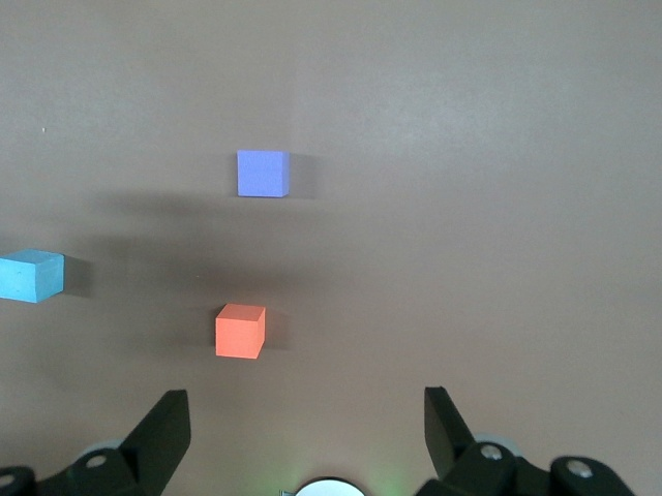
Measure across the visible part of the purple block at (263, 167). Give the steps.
True size ≈ 6.2 cm
Edges: (263, 150), (263, 197)
Size in pixels = 197 − 150 = 47 px
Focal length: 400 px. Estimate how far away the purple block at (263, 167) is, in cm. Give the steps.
Distance from the camera = focal length × true size ÷ size in pixels = 400 × 6.2 ÷ 47 = 52.8 cm
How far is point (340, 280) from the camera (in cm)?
61.8
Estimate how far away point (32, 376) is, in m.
0.69
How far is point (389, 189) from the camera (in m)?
0.58
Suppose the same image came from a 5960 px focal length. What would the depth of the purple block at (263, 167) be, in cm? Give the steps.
Distance from the camera = focal length × true size ÷ size in pixels = 5960 × 6.2 ÷ 47 = 786.2 cm
